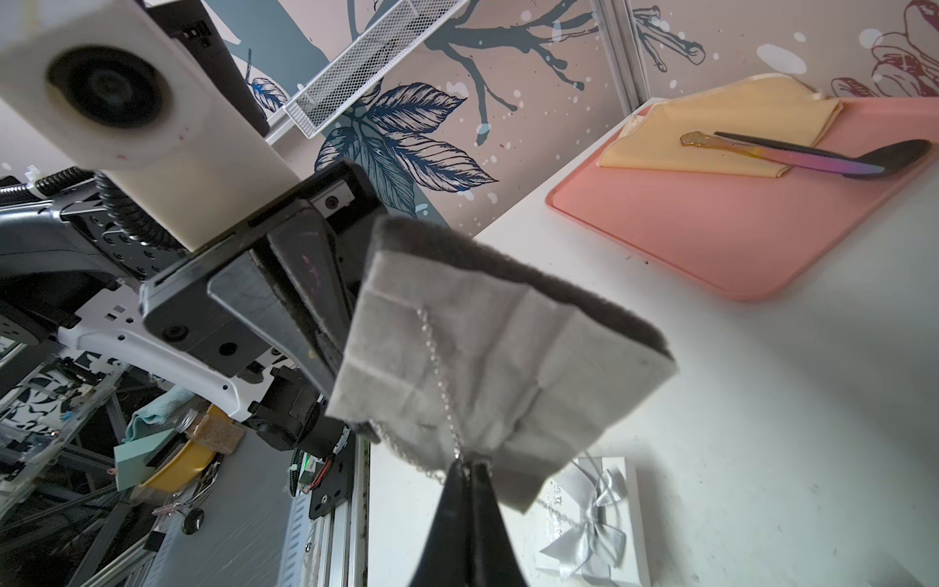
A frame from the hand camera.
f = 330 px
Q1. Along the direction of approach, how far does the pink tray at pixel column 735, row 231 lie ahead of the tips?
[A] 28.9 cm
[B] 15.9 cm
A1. [A] 28.9 cm

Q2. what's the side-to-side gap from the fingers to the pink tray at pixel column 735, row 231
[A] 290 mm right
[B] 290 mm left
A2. [A] 290 mm right

